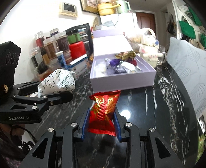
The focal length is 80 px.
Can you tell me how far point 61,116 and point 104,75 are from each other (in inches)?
9.28

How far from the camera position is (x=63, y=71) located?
119 mm

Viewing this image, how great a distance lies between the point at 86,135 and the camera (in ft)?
0.518

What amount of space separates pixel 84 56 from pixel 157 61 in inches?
15.80

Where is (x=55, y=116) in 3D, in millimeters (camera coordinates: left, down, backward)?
(145, 90, -208)

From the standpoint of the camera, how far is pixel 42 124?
0.185 metres

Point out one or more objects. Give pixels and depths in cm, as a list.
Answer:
- red packet (103, 110): 9.7 cm

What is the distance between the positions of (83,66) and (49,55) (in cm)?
18.0

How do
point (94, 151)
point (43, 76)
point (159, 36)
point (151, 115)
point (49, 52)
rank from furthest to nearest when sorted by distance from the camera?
point (159, 36), point (43, 76), point (49, 52), point (151, 115), point (94, 151)

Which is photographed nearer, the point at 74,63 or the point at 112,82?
the point at 112,82

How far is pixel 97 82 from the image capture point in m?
0.239

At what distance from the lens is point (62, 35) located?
279mm

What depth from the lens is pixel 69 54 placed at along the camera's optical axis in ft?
1.149

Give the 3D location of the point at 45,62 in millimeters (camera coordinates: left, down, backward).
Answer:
(277, -129, -307)

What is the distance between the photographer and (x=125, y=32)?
47.5 cm

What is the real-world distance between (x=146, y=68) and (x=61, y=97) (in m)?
0.308

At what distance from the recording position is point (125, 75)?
224 millimetres

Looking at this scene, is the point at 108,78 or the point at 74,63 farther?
the point at 74,63
